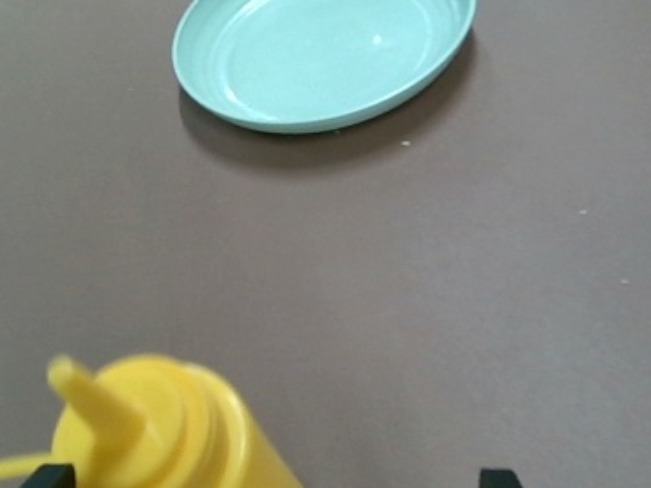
Could you check which is nearer to the camera, the surface at (600, 425) or the surface at (589, 236)? Tell me briefly.
Answer: That would be the surface at (600, 425).
Distance of the surface at (322, 393) from the lens? (Unit: m) A rough figure will do. Tell me briefly.
Answer: It's 0.31 m away.
Tell me: the surface at (85, 425) or the surface at (345, 303), which is nearer the camera? Tell me briefly.
Answer: The surface at (85, 425) is the nearer one.
Give an estimate of the distance between the surface at (85, 425) and the surface at (322, 393). (Unit: m) A rough figure will do. Tell me briefly.
Answer: 0.17 m
